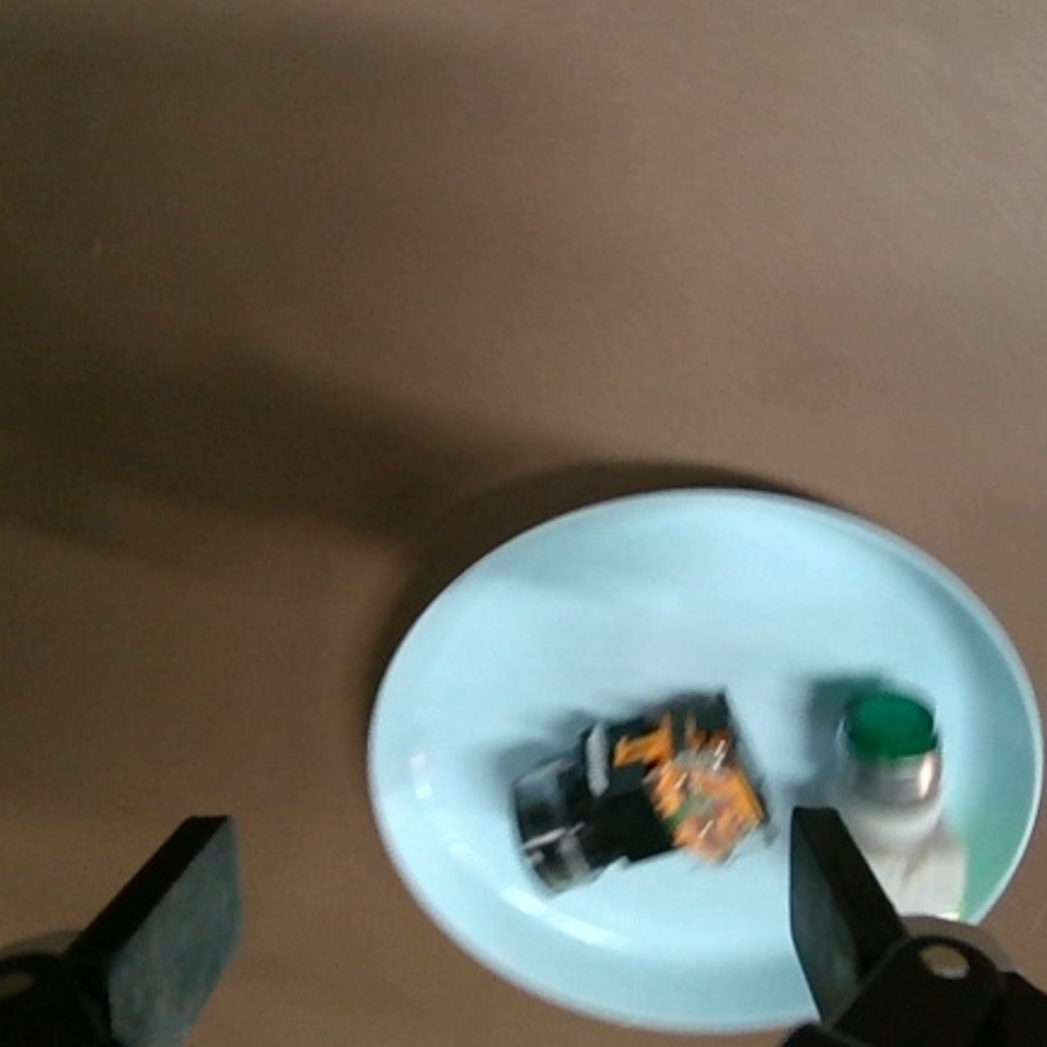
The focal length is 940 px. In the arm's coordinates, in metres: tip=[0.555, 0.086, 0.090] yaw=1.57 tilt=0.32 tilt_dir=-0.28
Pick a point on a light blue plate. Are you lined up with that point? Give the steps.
Light blue plate: at (777, 600)
Where the gripper would land: (570, 572)
Gap right in the picture ≈ 0.055 m
Gap up in the picture ≈ -0.009 m
Picture right, in the arm's axes = (cos(yaw), sin(yaw)) = (cos(1.57), sin(1.57)) = (0.001, 1.000)
Picture up, in the arm's axes = (-sin(yaw), cos(yaw)) = (-1.000, 0.001)
Move = gap right * picture right + gap up * picture up = 0.055 * (0.001, 1.000) + (-0.009) * (-1.000, 0.001) = (0.009, 0.055) m
Target = tip + move = (0.555, 0.086) + (0.009, 0.055) = (0.564, 0.141) m
Distance to move = sqrt(0.009^2 + 0.055^2) = 0.056 m
Lined up (within 0.02 m)? 0.056 >= 0.02, so no
